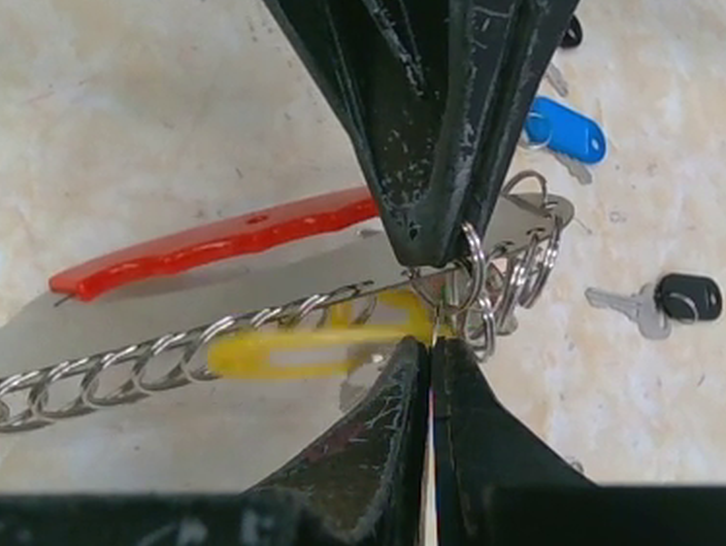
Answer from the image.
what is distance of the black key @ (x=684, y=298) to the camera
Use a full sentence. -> Measured from the camera, the black key @ (x=684, y=298) is 0.342 m away.
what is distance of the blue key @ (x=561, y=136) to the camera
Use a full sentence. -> Measured from the camera, the blue key @ (x=561, y=136) is 0.327 m away.
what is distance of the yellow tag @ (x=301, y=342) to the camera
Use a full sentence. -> Measured from the camera, the yellow tag @ (x=301, y=342) is 0.153 m away.
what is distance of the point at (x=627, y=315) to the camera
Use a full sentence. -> Measured from the camera, the point at (x=627, y=315) is 0.337 m away.
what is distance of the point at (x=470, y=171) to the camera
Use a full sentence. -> Measured from the camera, the point at (x=470, y=171) is 0.133 m away.
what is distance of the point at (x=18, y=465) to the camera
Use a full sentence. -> Measured from the camera, the point at (x=18, y=465) is 0.224 m away.
